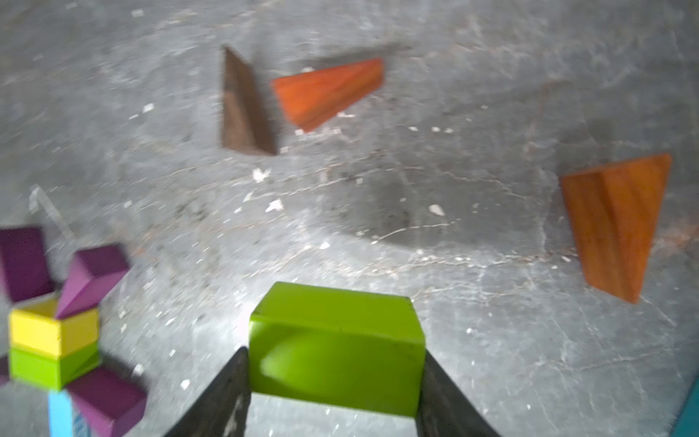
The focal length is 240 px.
A straight line from the surface at (527, 131) to the surface at (173, 379) would be 12 inches long.
The distance between the lens and the surface at (572, 204) is 5 inches.
The 3D distance between the surface at (388, 166) and the surface at (59, 101) comes to 12 inches.
Between the surface at (267, 401) and the surface at (565, 152), the lens is nearest to the surface at (565, 152).
Going straight from the surface at (565, 152) to the surface at (267, 401) covers 10 inches.
Comparing how far the surface at (527, 131) and the surface at (173, 379) are from the camera, the farther is the surface at (173, 379).
Checking the surface at (59, 101) against the surface at (388, 166), the farther from the camera turns out to be the surface at (59, 101).
